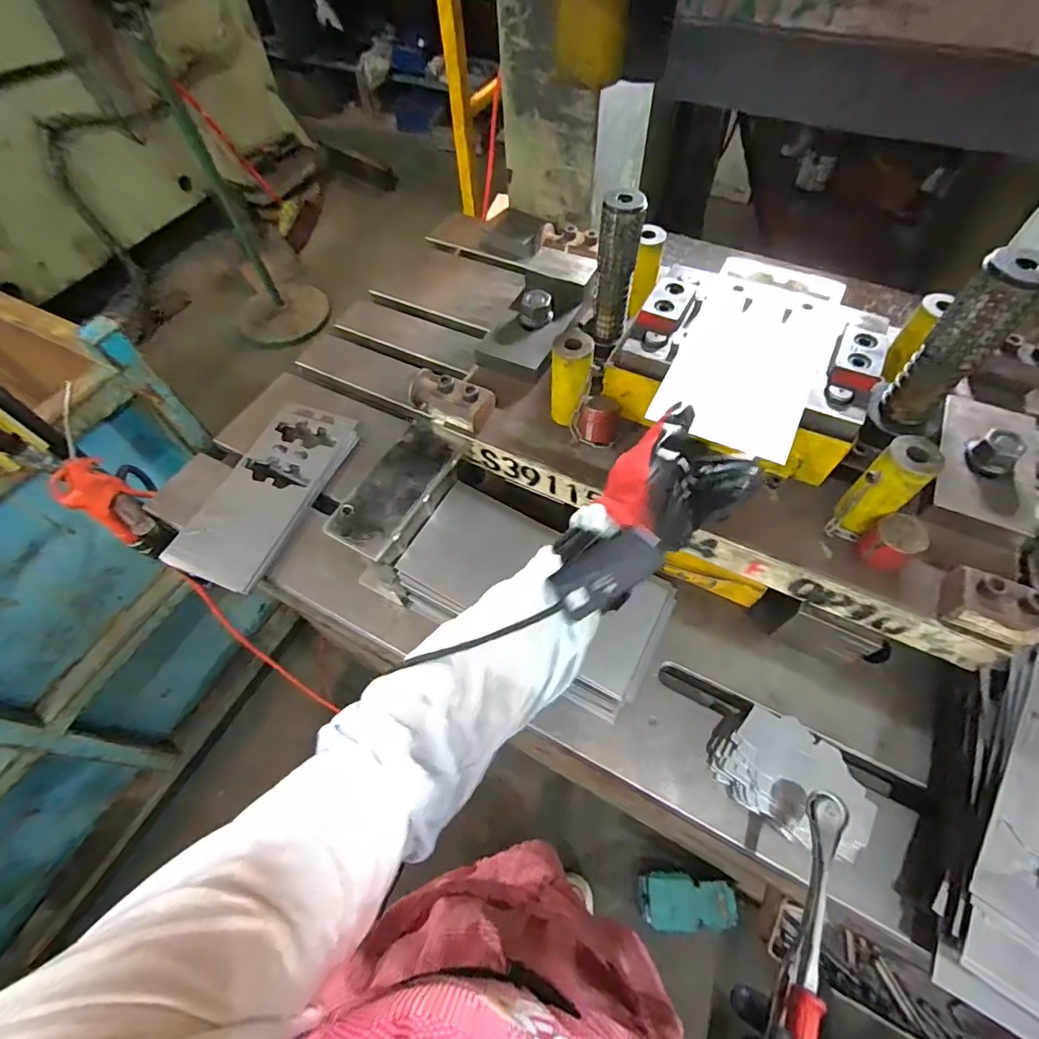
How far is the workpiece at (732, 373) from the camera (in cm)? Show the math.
Endpoints: (791, 269), (712, 443)
Real size: about 18.4 cm
Size in the image = sqrt((791 - 712)^2 + (443 - 269)^2) = 191 px
Focal length: about 510 px
Depth = focal length * real size / size in the image = 510 * 18.4 / 191 = 49.1 cm
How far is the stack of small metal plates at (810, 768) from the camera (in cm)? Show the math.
Endpoints: (711, 743), (860, 852)
Real size: about 16.6 cm
Size in the image = sqrt((860 - 711)^2 + (852 - 743)^2) = 185 px
Depth = focal length * real size / size in the image = 510 * 16.6 / 185 = 45.8 cm
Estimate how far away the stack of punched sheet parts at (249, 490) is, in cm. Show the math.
Endpoints: (324, 411), (202, 580)
Real size: about 27.6 cm
Size in the image = sqrt((324 - 202)^2 + (580 - 411)^2) = 208 px
Depth = focal length * real size / size in the image = 510 * 27.6 / 208 = 67.7 cm
